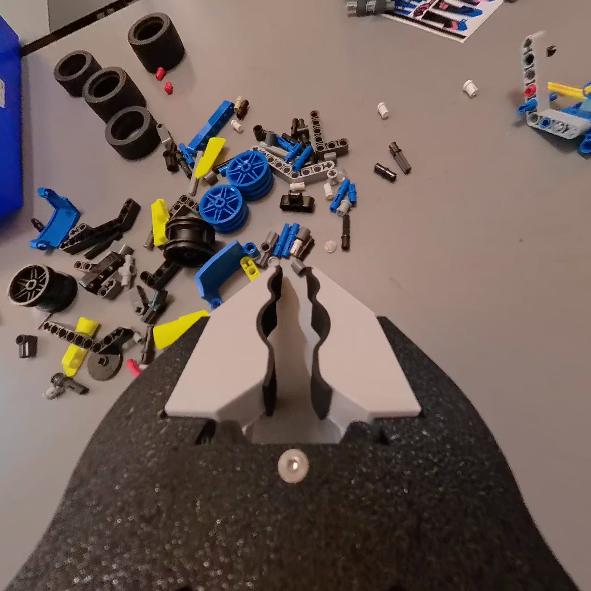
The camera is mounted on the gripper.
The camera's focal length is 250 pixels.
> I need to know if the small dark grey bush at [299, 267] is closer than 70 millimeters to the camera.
no
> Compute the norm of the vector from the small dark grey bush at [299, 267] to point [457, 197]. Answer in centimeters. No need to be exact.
11 centimeters
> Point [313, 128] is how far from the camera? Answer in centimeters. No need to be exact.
18 centimeters
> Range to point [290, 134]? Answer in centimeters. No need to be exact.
19 centimeters
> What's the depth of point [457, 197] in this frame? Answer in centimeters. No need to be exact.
16 centimeters
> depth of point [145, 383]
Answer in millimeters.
71 millimeters
